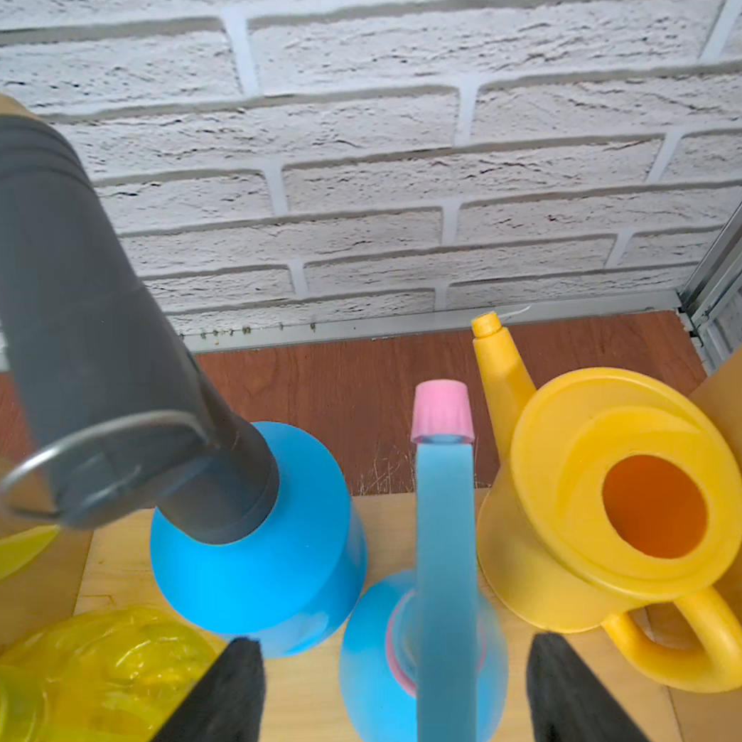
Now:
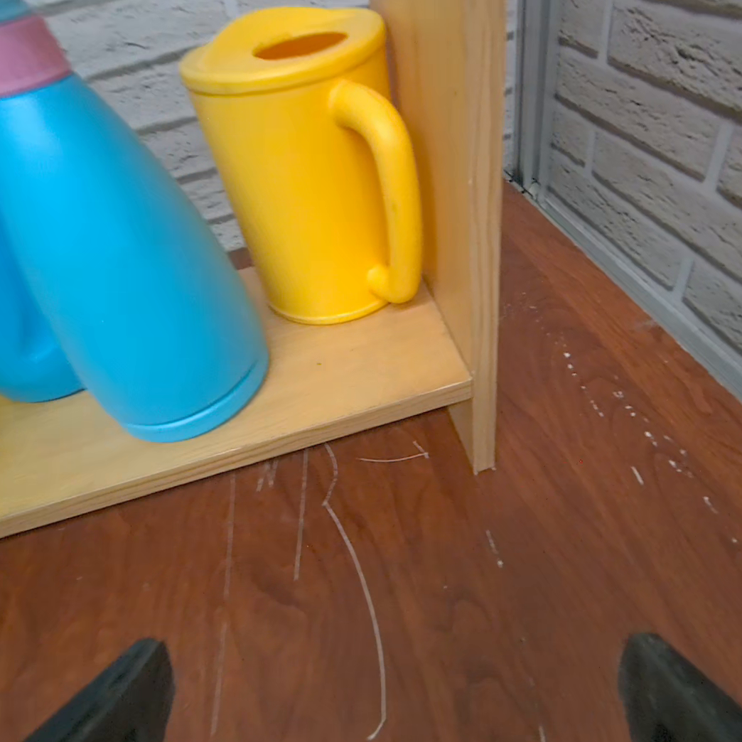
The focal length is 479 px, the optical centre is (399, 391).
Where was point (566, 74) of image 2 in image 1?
out of view
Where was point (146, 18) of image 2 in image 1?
[357, 112]
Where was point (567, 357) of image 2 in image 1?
hidden
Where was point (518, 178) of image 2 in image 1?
[690, 309]
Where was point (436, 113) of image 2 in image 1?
out of view
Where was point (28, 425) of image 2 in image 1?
hidden
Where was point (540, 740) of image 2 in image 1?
out of view
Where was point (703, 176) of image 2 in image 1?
out of view
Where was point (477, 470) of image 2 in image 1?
out of view
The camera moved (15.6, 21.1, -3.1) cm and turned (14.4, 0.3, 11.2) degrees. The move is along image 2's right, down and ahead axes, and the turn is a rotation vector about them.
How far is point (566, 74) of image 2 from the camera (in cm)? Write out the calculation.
Match in image 1: out of view, so can't triangulate
Depth by eye: about 46.9 cm
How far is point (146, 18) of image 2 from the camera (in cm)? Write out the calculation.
Match in image 1: (357, 112)
Lens distortion: small, but non-square pixels can throw off triangulation
Depth by eye: about 40.7 cm
